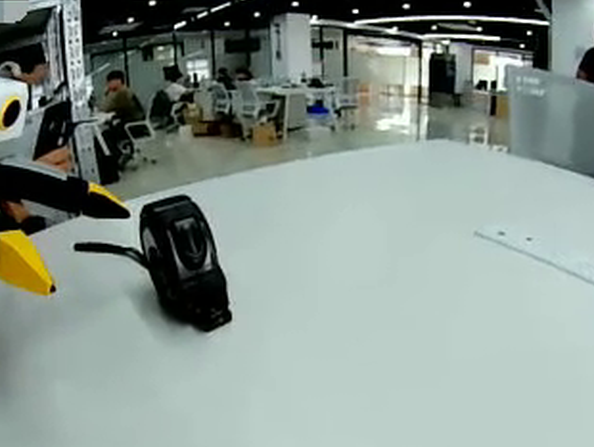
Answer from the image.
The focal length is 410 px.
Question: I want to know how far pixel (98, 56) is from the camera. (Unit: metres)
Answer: ~5.31 metres

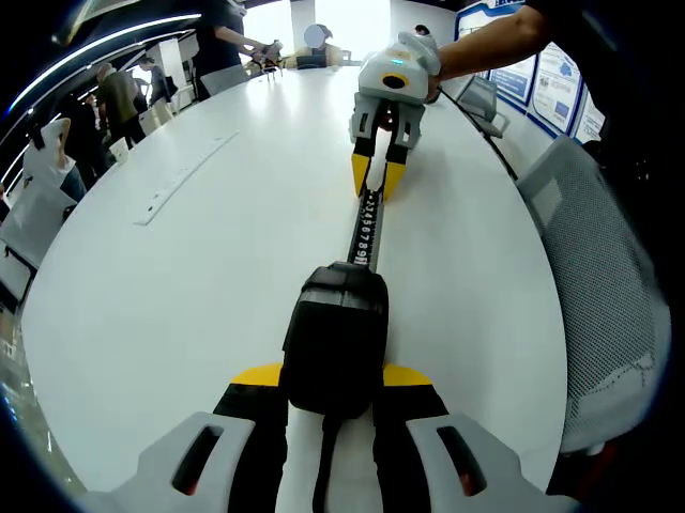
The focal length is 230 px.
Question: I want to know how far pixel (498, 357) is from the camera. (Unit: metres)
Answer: ~0.16 metres

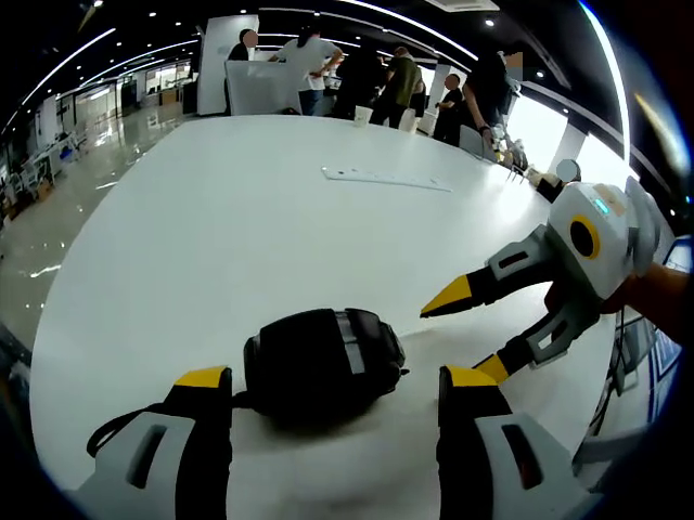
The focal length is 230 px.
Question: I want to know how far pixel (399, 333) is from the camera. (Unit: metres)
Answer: ~0.21 metres

